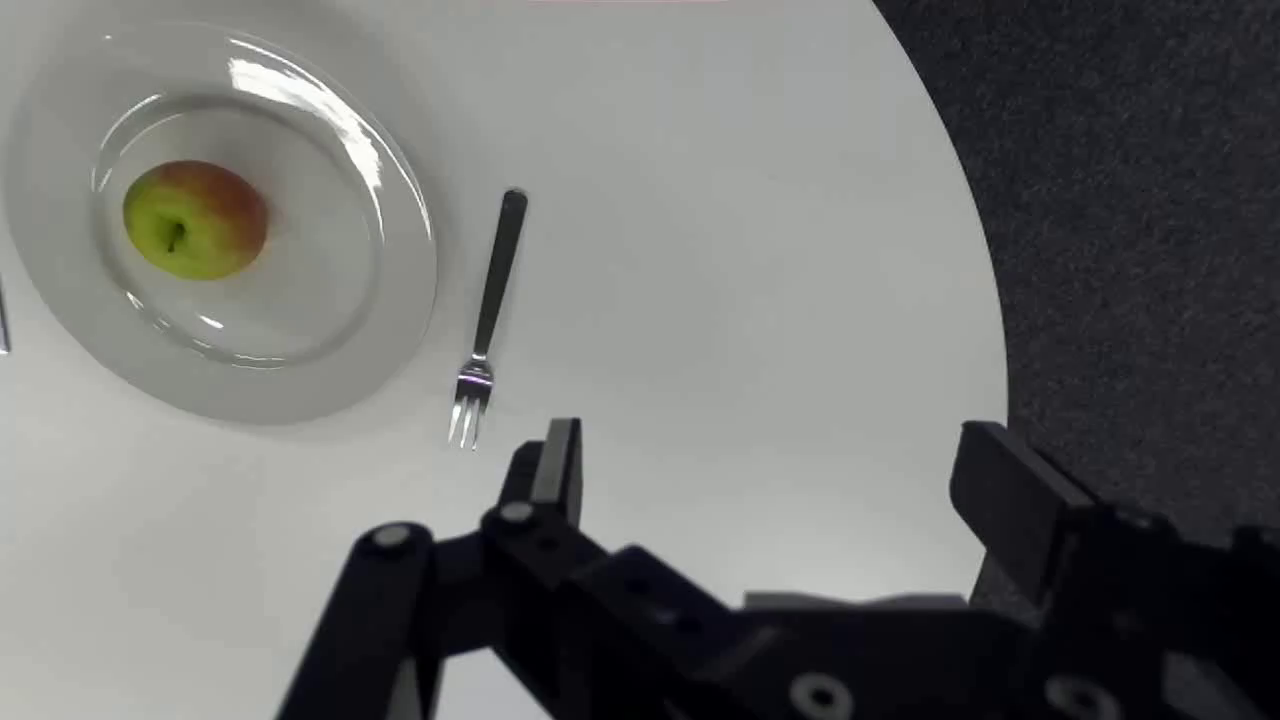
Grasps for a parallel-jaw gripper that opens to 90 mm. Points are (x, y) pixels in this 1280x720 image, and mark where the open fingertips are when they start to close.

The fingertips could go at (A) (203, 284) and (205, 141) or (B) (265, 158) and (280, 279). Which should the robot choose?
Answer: A

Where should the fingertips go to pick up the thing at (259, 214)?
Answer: [[147, 149], [256, 281]]

